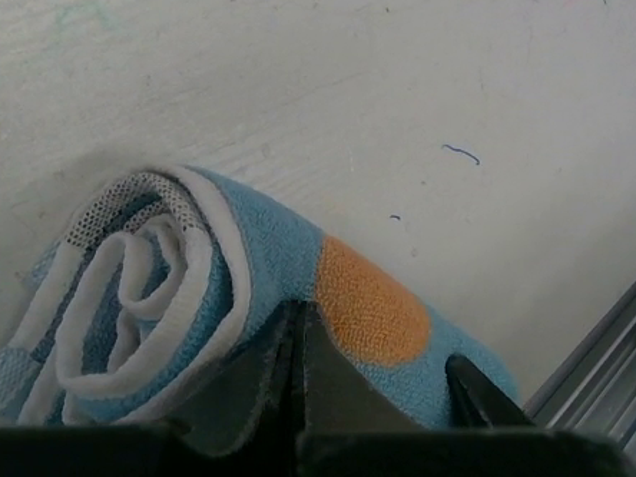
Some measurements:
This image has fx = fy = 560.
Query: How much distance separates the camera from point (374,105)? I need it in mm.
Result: About 202 mm.
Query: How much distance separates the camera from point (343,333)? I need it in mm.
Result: About 148 mm.
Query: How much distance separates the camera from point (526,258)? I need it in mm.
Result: About 265 mm.
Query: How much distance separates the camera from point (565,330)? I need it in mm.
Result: About 291 mm.
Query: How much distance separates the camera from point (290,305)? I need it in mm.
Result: About 139 mm.
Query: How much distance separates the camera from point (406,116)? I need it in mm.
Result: About 211 mm.
